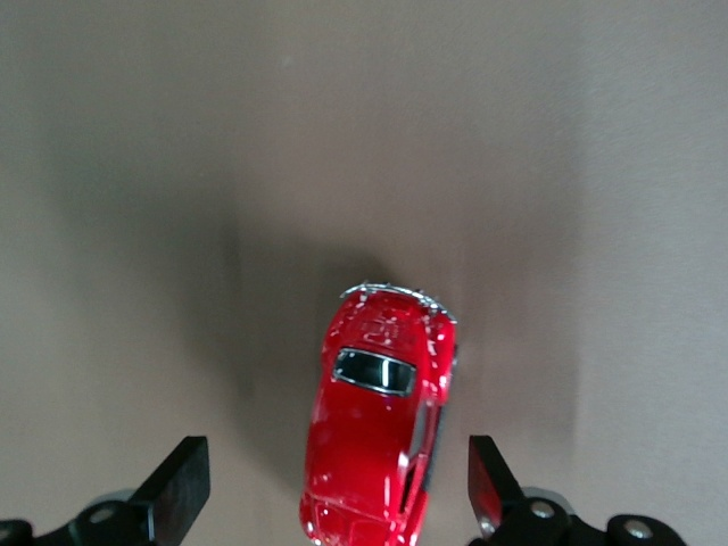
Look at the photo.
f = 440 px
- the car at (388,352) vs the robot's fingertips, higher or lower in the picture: higher
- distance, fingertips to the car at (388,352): 55 mm
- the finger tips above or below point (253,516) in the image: above
